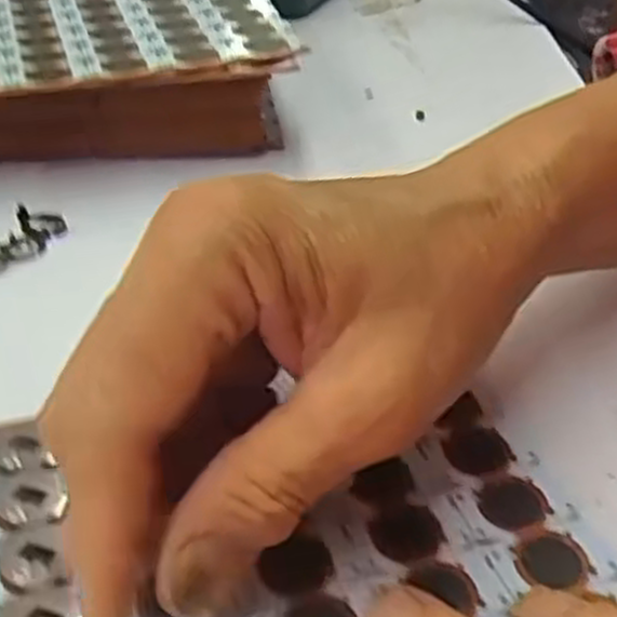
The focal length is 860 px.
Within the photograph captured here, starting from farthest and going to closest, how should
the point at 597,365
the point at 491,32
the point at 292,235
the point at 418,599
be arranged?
the point at 491,32 > the point at 597,365 > the point at 418,599 > the point at 292,235

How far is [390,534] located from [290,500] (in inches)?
2.02

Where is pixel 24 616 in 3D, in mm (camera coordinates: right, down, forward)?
(-65, 70, 197)

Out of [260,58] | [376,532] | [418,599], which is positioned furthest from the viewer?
[260,58]

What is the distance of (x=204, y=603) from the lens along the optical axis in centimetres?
18.5

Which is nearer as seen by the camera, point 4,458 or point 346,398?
point 346,398

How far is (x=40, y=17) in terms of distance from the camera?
37.8 cm

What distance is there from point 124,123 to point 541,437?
0.21m

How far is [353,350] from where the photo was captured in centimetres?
18.3

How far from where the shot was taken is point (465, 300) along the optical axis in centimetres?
19.3

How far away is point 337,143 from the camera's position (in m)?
0.40

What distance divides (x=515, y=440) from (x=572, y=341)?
54 mm

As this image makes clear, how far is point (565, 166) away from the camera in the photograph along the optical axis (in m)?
0.22

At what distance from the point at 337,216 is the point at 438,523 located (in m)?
0.09

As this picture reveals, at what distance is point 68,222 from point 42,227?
11 millimetres

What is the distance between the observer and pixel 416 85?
1.443 ft

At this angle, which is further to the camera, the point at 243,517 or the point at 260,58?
the point at 260,58

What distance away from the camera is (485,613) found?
21.0cm

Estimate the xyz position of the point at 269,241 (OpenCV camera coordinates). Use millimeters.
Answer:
(-8, -14, 177)

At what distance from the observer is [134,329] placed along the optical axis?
0.17 metres

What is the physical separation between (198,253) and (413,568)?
0.10m

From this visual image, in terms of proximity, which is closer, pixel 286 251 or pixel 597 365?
pixel 286 251

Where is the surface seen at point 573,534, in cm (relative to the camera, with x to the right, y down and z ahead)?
(6.7, 5.7, 22.9)
